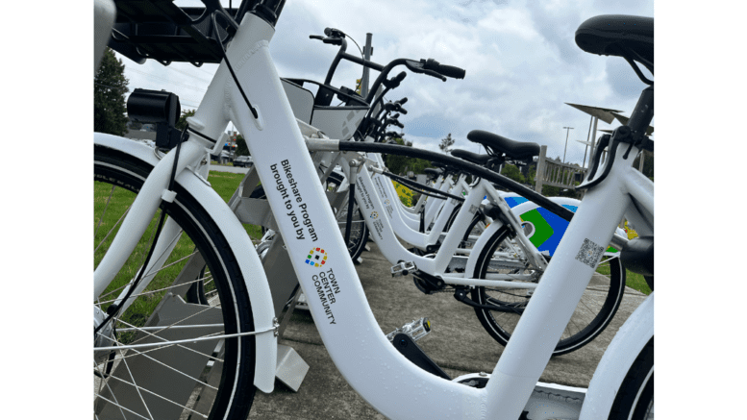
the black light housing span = 12.6 centimeters.
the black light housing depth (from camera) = 93.4 centimeters.
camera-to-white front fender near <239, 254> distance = 89.5 centimeters.
